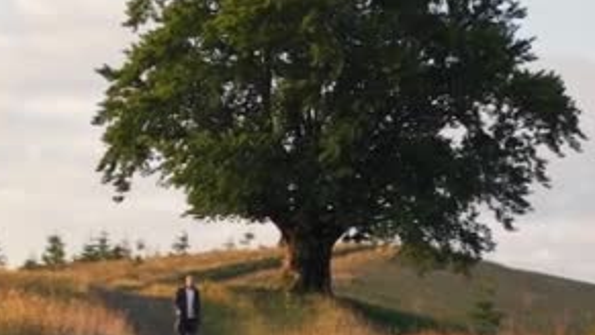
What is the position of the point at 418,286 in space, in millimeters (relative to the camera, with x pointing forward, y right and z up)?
(52110, 5607, -5539)

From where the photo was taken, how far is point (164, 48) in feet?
125

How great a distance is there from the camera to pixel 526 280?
60.4 m

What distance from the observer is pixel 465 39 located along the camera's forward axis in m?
36.5

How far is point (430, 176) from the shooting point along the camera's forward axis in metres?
36.9

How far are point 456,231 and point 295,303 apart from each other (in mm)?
5999

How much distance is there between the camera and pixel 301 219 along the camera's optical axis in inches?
1535

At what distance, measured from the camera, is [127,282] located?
42863 millimetres

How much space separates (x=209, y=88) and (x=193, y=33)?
90.7 inches

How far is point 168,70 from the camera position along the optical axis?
3770 centimetres

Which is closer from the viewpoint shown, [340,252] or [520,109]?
[520,109]

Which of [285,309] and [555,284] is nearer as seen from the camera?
[285,309]

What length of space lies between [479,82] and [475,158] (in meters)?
2.58

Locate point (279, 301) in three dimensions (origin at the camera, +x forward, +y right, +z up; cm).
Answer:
(3723, -61, -443)

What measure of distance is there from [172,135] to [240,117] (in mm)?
2555

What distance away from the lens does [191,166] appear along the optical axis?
36.4 m

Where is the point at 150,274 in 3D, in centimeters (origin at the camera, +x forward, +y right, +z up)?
(4602, -603, -439)

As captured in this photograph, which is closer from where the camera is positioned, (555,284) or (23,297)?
(23,297)

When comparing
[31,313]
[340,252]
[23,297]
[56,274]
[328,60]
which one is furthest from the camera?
[340,252]

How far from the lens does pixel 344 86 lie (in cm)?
3631

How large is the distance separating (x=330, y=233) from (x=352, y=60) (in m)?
7.23

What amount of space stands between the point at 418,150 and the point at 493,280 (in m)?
22.3

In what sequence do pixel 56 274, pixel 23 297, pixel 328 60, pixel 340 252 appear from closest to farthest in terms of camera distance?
pixel 23 297
pixel 328 60
pixel 56 274
pixel 340 252
